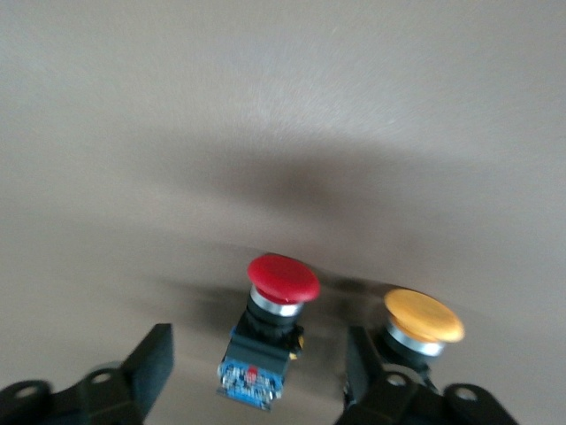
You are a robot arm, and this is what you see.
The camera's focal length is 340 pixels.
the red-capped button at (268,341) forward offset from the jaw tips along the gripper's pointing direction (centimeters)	1.2
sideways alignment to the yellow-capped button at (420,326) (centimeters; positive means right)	+7.7
